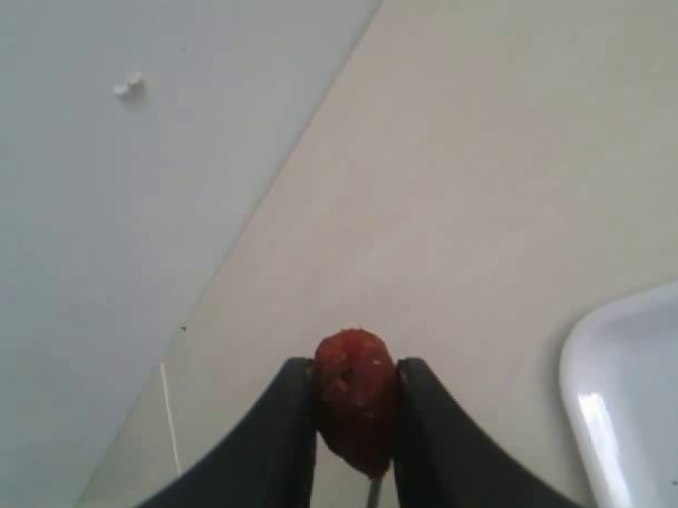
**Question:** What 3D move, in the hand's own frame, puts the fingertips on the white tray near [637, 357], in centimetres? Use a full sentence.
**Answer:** Move 10.1 cm to the right, 3.3 cm down and 6.7 cm forward.

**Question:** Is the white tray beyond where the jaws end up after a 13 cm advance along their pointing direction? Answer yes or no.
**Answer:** no

